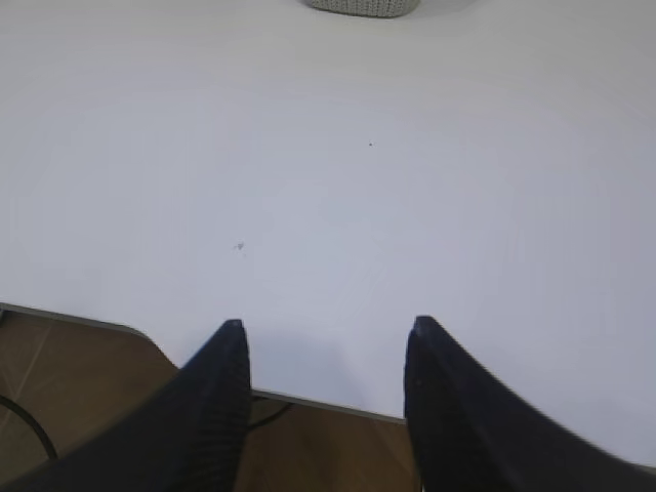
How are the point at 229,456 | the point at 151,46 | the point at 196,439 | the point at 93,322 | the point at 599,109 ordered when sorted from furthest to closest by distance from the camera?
the point at 151,46 > the point at 599,109 > the point at 93,322 > the point at 229,456 > the point at 196,439

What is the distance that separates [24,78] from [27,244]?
178 mm

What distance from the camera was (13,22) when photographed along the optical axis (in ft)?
1.632

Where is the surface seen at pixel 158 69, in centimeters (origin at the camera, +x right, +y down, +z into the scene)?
(-15.6, -14.3, 46.1)

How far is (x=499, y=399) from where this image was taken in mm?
82

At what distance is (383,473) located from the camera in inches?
13.34

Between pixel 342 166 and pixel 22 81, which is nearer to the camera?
pixel 342 166

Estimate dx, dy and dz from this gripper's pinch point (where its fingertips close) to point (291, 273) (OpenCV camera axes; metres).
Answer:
(-0.026, 0.008, 0.235)

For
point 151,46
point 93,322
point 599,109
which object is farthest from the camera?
point 151,46

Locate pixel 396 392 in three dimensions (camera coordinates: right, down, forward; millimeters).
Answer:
(41, 103, 314)

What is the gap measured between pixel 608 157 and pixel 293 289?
0.897 ft

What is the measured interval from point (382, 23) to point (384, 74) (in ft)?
0.234

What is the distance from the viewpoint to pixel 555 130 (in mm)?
422

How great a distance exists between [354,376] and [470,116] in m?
0.243

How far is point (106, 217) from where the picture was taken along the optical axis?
381 mm

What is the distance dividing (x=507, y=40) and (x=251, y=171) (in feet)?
0.909

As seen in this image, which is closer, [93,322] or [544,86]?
[93,322]

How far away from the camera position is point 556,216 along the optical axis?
37.8cm

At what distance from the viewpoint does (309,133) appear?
42.2 cm

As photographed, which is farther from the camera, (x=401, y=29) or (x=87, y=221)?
(x=401, y=29)

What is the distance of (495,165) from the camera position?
1.322ft

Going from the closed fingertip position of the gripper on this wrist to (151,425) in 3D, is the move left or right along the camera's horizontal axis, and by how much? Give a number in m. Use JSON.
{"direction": "left", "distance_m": 0.025}

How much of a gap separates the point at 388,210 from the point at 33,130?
304mm

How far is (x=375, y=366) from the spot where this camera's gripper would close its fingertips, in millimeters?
213

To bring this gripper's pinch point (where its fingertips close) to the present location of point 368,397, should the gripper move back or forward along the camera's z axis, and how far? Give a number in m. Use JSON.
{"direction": "forward", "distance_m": 0.191}

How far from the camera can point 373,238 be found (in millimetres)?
370

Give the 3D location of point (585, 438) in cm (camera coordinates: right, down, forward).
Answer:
(15.2, 12.5, 30.0)
